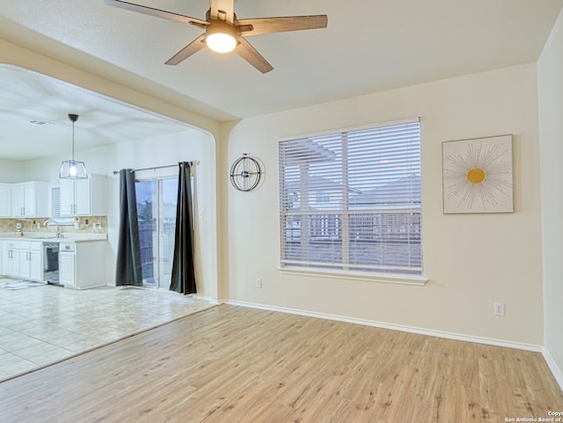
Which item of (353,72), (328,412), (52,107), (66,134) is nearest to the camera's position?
(328,412)

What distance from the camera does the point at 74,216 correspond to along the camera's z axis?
6.58m

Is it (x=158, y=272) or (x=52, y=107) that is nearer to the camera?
(x=52, y=107)

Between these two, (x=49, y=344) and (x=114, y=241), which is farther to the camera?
(x=114, y=241)

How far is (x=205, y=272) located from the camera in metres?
5.12

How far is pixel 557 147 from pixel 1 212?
9.69m

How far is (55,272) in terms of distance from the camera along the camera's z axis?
6221 mm

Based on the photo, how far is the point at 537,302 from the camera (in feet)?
10.2

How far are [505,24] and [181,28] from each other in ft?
7.79

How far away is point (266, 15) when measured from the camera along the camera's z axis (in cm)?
234

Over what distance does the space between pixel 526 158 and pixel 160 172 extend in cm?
506

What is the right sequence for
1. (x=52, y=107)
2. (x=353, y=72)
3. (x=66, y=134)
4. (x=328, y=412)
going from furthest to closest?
(x=66, y=134), (x=52, y=107), (x=353, y=72), (x=328, y=412)

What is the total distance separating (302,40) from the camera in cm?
263

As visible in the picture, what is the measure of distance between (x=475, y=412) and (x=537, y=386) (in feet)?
2.32

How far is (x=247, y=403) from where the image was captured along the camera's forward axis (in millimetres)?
2276

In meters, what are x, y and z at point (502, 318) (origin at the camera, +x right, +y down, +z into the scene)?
(2.11, 1.02, 3.22)

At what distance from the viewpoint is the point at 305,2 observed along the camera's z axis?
2.18 metres

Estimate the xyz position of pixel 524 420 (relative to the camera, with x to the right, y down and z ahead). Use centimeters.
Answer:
(151, 129, 209)

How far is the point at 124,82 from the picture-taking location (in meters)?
3.35

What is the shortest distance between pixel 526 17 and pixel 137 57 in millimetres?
3020

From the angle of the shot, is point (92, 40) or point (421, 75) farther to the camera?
point (421, 75)

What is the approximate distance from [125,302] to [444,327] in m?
4.31

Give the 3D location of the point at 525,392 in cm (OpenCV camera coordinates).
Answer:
(174, 129, 240)
